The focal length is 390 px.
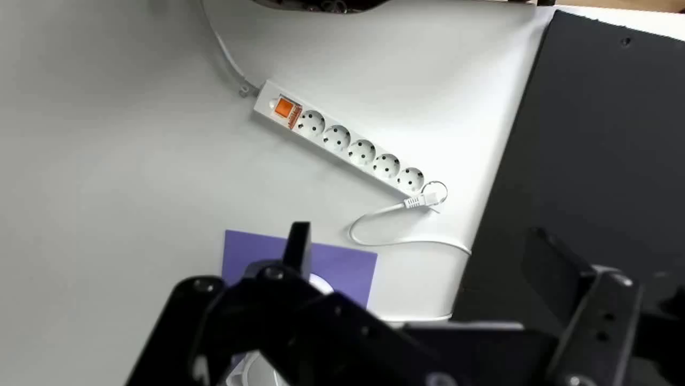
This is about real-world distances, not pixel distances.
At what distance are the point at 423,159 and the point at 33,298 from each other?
70.9 centimetres

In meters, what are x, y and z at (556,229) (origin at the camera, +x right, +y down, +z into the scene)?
(0.350, 0.060, 0.643)

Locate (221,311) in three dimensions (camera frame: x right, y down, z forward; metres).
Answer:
(-0.032, 0.031, 0.103)

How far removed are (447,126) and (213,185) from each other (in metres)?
0.38

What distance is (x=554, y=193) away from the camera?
62.5cm

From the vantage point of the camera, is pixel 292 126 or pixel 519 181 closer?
pixel 292 126

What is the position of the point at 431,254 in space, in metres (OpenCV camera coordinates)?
(0.150, 0.104, 0.665)

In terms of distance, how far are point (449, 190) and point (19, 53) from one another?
66.1 cm

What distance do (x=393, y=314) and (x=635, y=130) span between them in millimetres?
483

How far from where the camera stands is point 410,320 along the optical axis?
27.75 inches

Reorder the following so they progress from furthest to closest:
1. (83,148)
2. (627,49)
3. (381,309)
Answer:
(381,309), (83,148), (627,49)

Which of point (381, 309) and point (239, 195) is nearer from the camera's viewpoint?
point (239, 195)

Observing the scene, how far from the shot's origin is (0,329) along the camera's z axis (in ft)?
2.32

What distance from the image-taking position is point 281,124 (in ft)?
1.86

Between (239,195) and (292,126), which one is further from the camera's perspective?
(239,195)

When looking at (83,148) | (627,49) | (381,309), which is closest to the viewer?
(627,49)

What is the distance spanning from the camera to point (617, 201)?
24.73 inches

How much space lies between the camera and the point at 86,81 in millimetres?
574

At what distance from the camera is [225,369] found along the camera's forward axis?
0.12 meters

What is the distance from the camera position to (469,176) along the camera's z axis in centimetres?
62.3

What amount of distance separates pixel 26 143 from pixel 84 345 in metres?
0.37

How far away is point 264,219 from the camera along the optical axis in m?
0.65

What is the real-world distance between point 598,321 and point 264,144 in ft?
1.82
